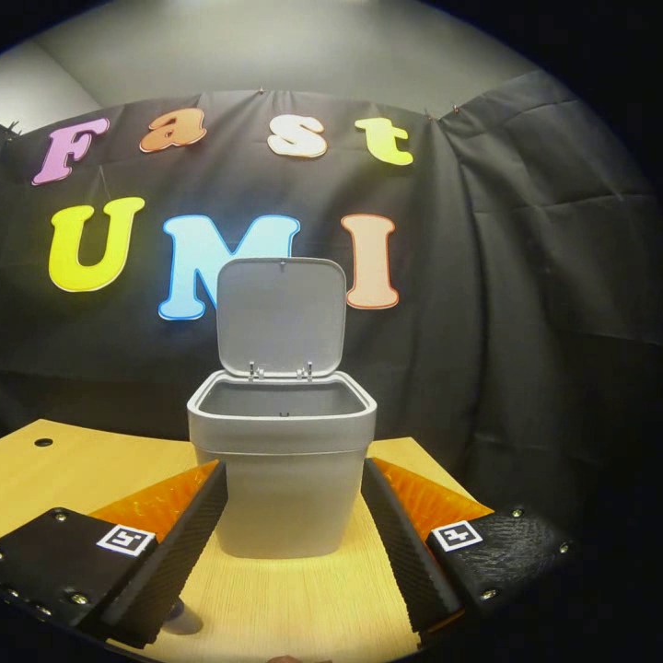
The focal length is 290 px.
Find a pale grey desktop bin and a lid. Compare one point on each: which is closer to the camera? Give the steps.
Pale grey desktop bin: pixel (305, 475), depth ≈ 27.1 cm
Lid: pixel (280, 293), depth ≈ 42.8 cm
Depths: 27.1 < 42.8
Closer to the camera: pale grey desktop bin
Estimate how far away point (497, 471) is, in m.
0.650
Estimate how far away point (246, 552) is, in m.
0.299
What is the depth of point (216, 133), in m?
0.633
